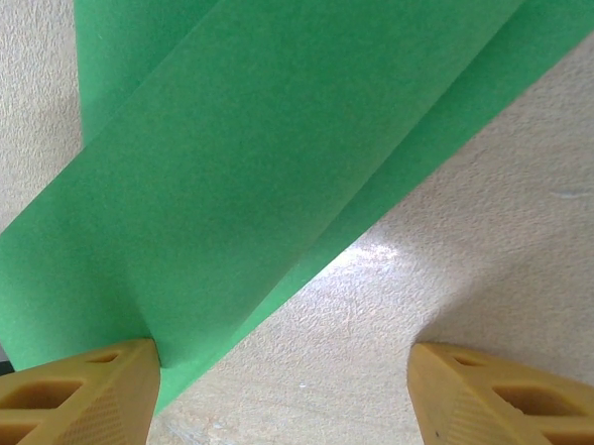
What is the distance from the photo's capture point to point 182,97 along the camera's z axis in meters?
0.066

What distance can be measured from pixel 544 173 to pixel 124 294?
0.085 meters

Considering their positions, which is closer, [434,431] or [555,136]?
[555,136]

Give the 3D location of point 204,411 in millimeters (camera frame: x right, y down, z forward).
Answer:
(-30, 62, 130)

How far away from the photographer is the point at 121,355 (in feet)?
0.265

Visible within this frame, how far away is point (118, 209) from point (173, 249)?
0.014 m

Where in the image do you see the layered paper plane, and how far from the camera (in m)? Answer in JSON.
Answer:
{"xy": [268, 145], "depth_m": 0.067}

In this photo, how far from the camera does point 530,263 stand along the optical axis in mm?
73

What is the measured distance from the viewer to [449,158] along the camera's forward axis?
0.220ft

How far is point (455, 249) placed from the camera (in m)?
0.075

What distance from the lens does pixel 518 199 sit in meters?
0.067

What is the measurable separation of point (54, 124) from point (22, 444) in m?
0.064

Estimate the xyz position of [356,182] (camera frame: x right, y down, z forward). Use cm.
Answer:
(1.0, -0.7, 6.8)

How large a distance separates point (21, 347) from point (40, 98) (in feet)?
0.212

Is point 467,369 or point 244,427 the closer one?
point 467,369

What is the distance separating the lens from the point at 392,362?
95mm

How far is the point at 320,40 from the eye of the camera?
0.192 ft

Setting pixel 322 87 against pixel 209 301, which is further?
pixel 209 301
